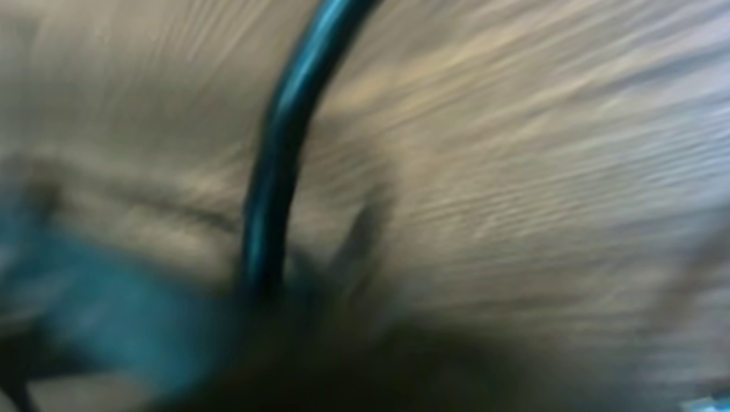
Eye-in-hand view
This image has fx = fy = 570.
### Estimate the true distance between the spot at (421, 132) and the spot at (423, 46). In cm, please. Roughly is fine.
about 3 centimetres

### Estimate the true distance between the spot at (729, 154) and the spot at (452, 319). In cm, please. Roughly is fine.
about 8 centimetres

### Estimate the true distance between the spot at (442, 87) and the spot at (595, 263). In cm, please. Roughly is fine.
about 8 centimetres

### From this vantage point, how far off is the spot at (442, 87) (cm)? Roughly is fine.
about 19 centimetres

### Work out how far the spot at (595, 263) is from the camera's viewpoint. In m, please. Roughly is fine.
about 0.15 metres

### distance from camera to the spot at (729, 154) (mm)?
about 130 millimetres

